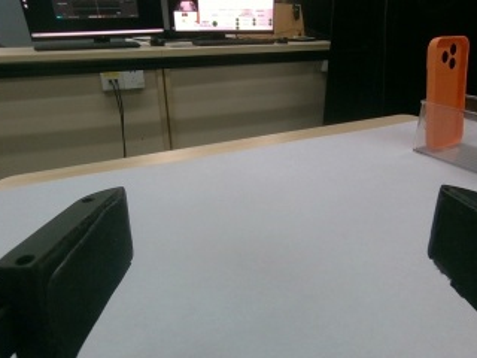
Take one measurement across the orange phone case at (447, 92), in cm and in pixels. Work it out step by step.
Actual size: about 14.5 cm
Edges: (447, 36), (447, 146)
Apparent size = 146 - 36 = 110 px
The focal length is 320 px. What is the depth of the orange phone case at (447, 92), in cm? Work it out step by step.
Depth = focal length * actual size / apparent size = 320 * 14.5 / 110 = 42.2 cm
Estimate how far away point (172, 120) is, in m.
1.527
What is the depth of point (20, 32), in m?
1.932
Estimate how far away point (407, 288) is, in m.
0.225
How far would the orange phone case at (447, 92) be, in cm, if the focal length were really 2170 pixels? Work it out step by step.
Depth = focal length * actual size / apparent size = 2170 * 14.5 / 110 = 286.0 cm
